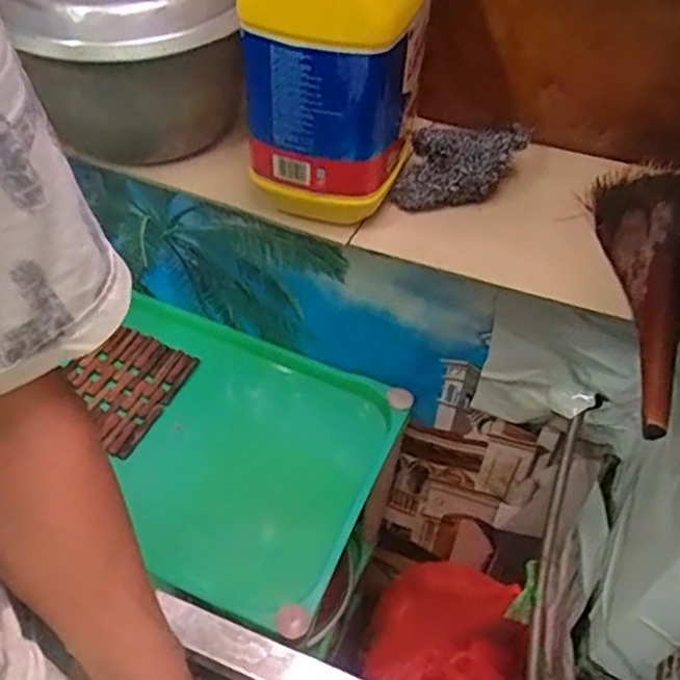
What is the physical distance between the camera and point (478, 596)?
77.8 centimetres

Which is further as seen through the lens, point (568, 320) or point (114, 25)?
point (568, 320)

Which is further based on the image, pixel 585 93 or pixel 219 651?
pixel 585 93

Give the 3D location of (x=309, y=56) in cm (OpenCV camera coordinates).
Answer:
(-2.3, -20.9, 51.1)

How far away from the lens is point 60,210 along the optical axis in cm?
31.1

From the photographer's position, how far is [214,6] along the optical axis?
1.950 feet

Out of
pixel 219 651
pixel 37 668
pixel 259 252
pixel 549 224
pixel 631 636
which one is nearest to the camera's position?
pixel 37 668

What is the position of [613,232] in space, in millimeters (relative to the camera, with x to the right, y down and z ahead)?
(248, -97, 628)

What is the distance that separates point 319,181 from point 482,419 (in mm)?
358

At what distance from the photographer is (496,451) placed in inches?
32.83

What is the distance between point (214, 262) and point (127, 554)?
44.1 cm

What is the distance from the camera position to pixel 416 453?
35.18 inches

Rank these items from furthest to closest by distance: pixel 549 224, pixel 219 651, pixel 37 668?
pixel 549 224
pixel 219 651
pixel 37 668

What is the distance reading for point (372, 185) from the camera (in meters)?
0.599

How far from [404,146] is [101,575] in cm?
45.5

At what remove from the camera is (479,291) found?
676 mm

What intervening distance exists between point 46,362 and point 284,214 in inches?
13.88

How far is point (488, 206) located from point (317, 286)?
7.67 inches

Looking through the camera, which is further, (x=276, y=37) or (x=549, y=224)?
(x=549, y=224)

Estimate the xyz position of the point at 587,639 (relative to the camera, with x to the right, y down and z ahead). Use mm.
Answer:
(220, 266, 615)

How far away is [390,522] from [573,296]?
1.863 feet

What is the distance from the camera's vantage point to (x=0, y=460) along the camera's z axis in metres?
0.376

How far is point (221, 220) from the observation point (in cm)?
74.2
